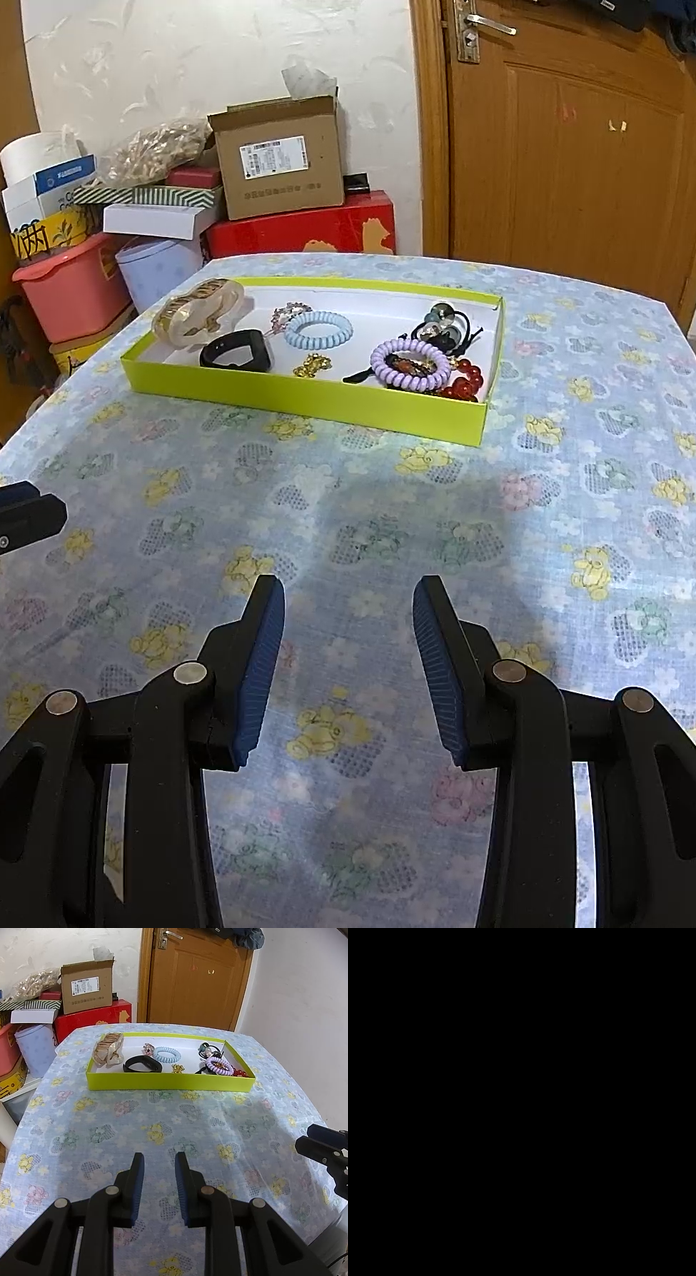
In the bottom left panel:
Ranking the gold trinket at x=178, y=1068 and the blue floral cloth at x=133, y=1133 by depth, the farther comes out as the gold trinket.
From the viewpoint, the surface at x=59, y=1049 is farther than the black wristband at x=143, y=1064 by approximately 4.4 in.
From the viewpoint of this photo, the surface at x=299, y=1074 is 40.2 in away.
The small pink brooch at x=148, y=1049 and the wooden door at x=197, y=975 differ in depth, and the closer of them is the small pink brooch.
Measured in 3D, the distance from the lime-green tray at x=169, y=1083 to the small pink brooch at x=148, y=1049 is 4.6 in.
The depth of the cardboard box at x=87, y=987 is 22.9 in.
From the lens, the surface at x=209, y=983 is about 38.8 in away.
